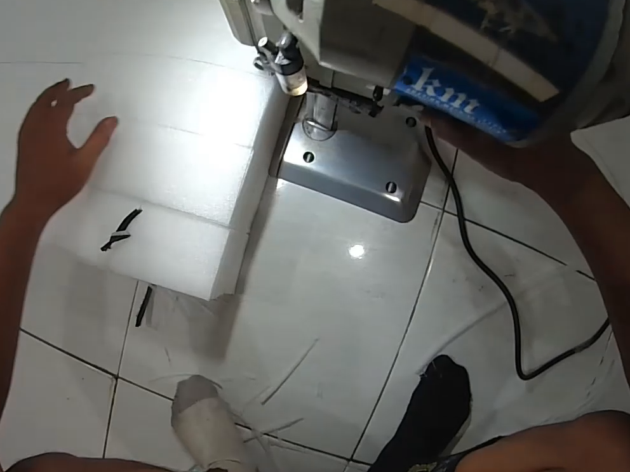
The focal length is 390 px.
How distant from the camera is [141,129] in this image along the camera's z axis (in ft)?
1.302

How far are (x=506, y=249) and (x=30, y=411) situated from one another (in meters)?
0.880

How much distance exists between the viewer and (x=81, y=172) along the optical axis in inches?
13.07

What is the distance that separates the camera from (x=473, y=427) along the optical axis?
1.742 ft

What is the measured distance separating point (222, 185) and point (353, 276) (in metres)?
0.235

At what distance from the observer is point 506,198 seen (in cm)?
55.3

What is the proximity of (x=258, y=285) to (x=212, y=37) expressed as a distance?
1.112 feet

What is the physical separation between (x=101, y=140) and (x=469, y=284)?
508 millimetres

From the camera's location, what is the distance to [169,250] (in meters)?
0.411

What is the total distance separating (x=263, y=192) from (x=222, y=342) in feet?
0.741

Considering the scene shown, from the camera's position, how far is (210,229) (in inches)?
16.15

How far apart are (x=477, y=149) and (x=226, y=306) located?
15.78 inches

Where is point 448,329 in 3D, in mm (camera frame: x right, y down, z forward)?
(200, 129, 537)

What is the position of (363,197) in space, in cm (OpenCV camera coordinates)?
(6.8, -5.5, 54.3)

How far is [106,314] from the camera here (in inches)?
21.35

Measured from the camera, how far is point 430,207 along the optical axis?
547mm

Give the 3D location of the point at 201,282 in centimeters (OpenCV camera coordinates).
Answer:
(-12.4, 5.1, 41.1)

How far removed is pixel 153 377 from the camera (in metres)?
0.546
